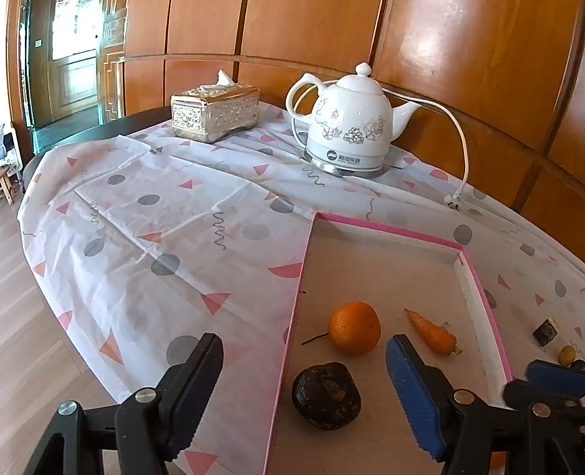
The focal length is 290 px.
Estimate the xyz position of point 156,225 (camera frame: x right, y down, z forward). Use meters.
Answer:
(-0.157, -0.016, 0.308)

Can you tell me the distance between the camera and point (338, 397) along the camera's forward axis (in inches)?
6.08

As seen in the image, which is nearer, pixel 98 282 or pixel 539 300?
pixel 98 282

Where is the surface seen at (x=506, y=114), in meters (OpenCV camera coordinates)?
(0.384, -0.236, 0.385)

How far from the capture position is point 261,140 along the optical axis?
54.9 centimetres

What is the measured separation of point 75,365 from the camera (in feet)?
0.62

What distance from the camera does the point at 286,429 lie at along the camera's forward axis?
155 mm

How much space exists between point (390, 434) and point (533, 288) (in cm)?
34.0

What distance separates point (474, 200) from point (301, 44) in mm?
496

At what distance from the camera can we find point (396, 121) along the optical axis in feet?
1.45

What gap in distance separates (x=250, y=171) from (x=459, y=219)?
1.060ft

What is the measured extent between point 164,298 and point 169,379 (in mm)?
166

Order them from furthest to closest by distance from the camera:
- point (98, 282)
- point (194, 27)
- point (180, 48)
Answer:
point (180, 48) > point (194, 27) > point (98, 282)

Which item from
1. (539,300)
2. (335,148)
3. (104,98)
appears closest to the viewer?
(539,300)

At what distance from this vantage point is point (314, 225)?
29.9 cm

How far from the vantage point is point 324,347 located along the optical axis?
20.9 centimetres

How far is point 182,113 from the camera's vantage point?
51.0cm

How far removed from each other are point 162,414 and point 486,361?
0.853 feet

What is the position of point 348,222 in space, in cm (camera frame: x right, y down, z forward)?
(6.0, -1.7, 31.2)

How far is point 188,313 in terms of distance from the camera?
0.720ft

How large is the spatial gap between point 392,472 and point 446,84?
578mm

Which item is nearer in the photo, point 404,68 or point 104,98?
point 404,68

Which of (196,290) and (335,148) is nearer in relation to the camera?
(196,290)
